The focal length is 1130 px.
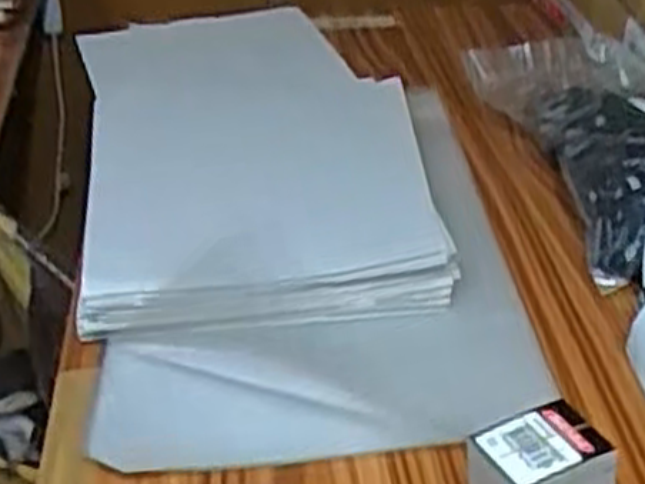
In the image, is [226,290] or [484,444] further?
[226,290]

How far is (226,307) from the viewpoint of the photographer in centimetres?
62.8

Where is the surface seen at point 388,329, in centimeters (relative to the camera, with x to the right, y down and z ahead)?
(3.8, 4.9, 63.6)

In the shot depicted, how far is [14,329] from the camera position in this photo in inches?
33.09

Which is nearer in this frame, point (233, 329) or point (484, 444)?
point (484, 444)

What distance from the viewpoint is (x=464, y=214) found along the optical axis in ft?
2.391

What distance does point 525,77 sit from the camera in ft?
2.770

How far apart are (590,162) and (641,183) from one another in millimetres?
49

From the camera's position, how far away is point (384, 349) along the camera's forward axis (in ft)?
2.058

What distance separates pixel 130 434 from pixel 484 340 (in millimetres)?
195

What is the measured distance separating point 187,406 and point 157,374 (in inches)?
0.96

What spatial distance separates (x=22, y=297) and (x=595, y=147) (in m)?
0.407

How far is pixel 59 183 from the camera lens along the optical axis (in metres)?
1.407

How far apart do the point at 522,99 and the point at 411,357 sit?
1.007 ft

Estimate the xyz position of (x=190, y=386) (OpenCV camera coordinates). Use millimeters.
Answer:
(-68, 75, 598)

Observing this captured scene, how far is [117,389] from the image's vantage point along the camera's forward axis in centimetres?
61.3

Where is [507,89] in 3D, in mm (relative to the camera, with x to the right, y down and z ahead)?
(141, -116, 846)

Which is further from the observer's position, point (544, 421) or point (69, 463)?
point (69, 463)

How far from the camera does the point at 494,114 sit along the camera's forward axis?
83.6 cm

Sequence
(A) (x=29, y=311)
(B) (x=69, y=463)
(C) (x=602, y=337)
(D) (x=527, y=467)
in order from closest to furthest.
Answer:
(D) (x=527, y=467)
(B) (x=69, y=463)
(C) (x=602, y=337)
(A) (x=29, y=311)

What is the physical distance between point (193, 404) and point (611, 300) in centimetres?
24.7

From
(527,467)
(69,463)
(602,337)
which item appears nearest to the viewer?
(527,467)

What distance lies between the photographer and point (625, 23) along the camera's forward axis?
0.848 meters
